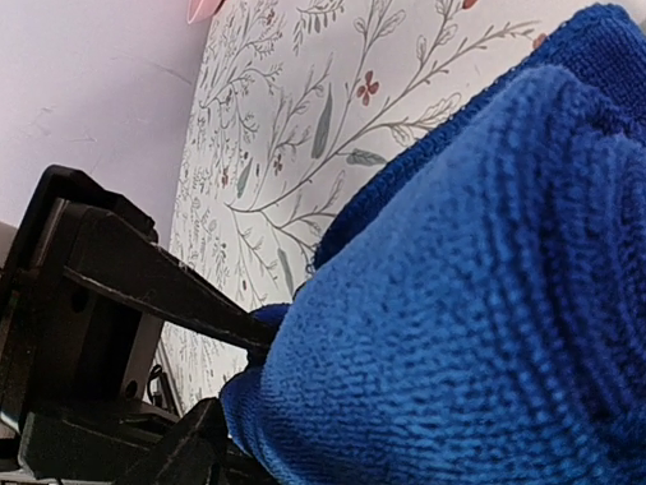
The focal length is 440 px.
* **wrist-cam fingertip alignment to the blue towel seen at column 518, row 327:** Right: 0.018 metres / up: 0.055 metres.
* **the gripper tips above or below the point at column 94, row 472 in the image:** Above.
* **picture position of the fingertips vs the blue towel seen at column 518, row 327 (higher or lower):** Lower.
